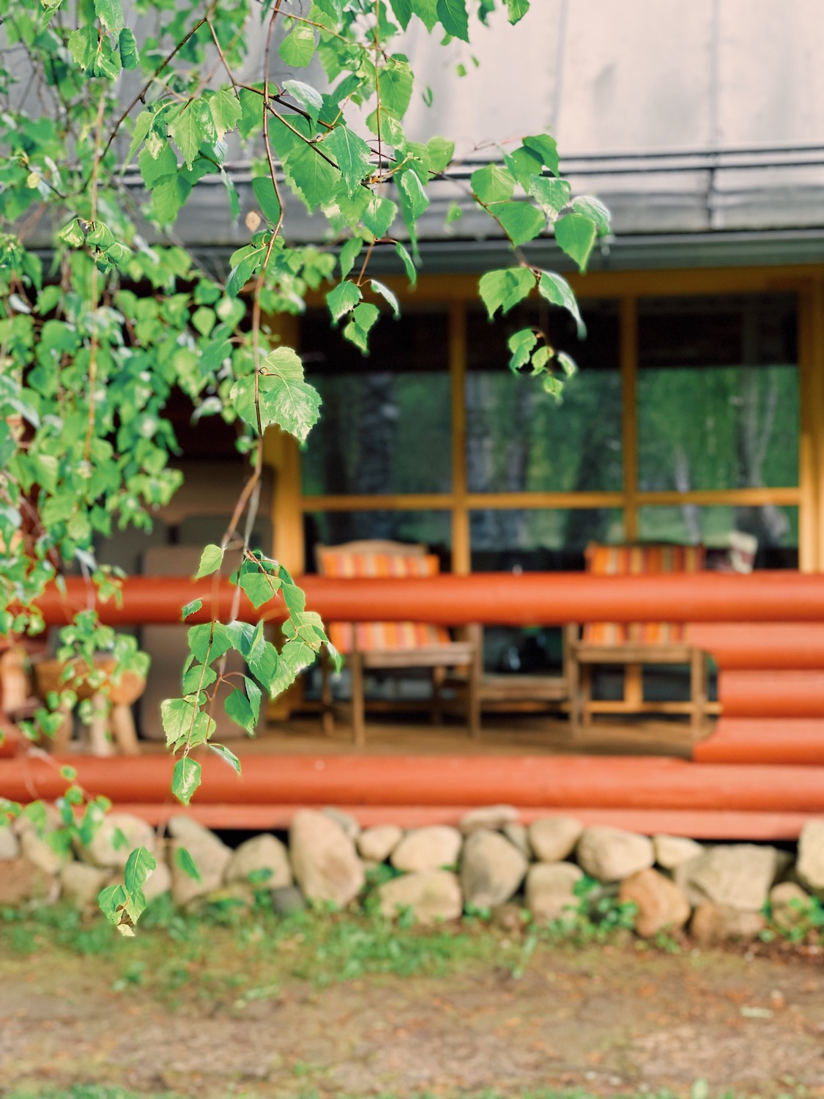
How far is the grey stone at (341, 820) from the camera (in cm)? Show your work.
Opposite edges: (322, 808), (357, 838)
Actual size ≈ 20.2 cm
Size in the image = √((357 − 322)² + (838 − 808)²) = 46 px
Focal length ≈ 1210 px
Distance from the camera = focal length × actual size ÷ size in the image = 1210 × 20.2 ÷ 46 = 531.3 cm
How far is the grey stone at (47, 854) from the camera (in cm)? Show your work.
Opposite edges: (19, 834), (63, 866)
Actual size ≈ 23.5 cm
Size in the image = √((63 − 19)² + (866 − 834)²) = 54 px
Distance from the camera = focal length × actual size ÷ size in the image = 1210 × 23.5 ÷ 54 = 526.6 cm
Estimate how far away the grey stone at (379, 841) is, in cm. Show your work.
Opposite edges: (357, 839), (401, 839)
Actual size ≈ 18.7 cm
Size in the image = 401 − 357 = 44 px
Distance from the camera = focal length × actual size ÷ size in the image = 1210 × 18.7 ÷ 44 = 514.2 cm
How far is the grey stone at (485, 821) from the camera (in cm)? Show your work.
Opposite edges: (459, 822), (518, 815)
Actual size ≈ 25.4 cm
Size in the image = √((518 − 459)² + (822 − 815)²) = 59 px
Distance from the camera = focal length × actual size ÷ size in the image = 1210 × 25.4 ÷ 59 = 520.9 cm
